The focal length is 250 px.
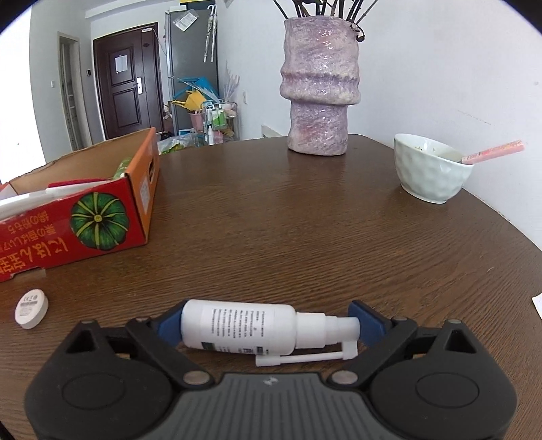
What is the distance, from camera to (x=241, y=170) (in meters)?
0.348

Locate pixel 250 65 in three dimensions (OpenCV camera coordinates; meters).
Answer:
(-0.131, -1.107, 1.266)

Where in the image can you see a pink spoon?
(496, 151)

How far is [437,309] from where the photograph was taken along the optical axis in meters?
0.154

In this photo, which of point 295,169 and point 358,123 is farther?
point 358,123

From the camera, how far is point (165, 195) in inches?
11.64

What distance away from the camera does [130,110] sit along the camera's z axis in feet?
11.229

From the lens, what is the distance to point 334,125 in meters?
0.371

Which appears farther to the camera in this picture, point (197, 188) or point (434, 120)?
point (434, 120)

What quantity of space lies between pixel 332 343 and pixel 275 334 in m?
0.031

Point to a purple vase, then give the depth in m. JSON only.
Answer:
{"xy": [320, 85], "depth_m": 0.317}

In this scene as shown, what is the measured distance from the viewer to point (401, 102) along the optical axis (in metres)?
0.416

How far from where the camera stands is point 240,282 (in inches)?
7.17

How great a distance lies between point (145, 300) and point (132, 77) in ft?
15.355

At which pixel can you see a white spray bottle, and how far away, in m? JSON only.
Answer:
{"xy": [252, 330], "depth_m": 0.110}

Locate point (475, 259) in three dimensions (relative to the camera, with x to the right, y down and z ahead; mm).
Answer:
(206, 15, 194)

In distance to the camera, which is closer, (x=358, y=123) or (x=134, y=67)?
(x=358, y=123)

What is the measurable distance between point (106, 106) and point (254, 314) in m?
4.855

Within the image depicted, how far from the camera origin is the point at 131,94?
10.705ft

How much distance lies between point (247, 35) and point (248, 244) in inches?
64.27
